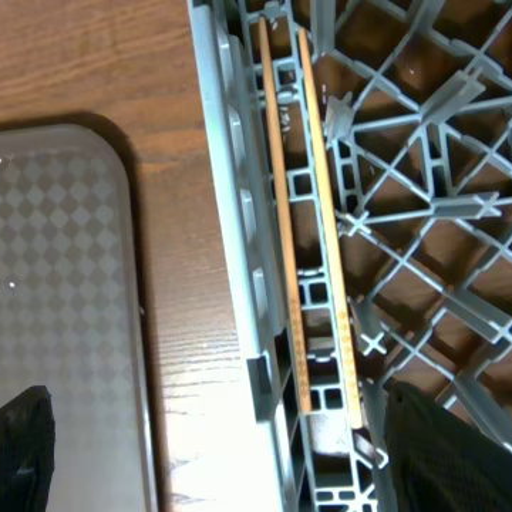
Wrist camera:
What side-to-side motion aligns the claw with the thin wooden chopstick at (302, 371) in inches? -> 1.9 in to the right.
Along the approach vector, what's the offset from the TCP to the thin wooden chopstick at (302, 371) in inches? -> 6.1 in.
